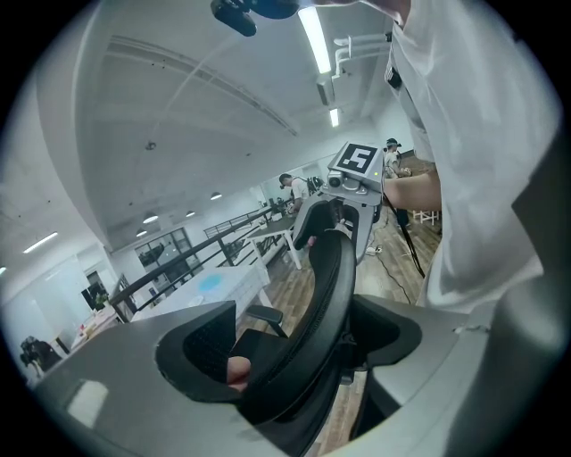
Input: how far away is point (399,248) from the camera in this shot
Reply in plain English.
Output: 174 centimeters, roughly.
Input: nearer the camera? point (309,155) or point (232,287)
Reply in plain English.
Output: Should be point (232,287).
Input: Need the farther of point (306,118) and point (254,270) from the camera. Reply in plain English.
Output: Point (306,118) is further.
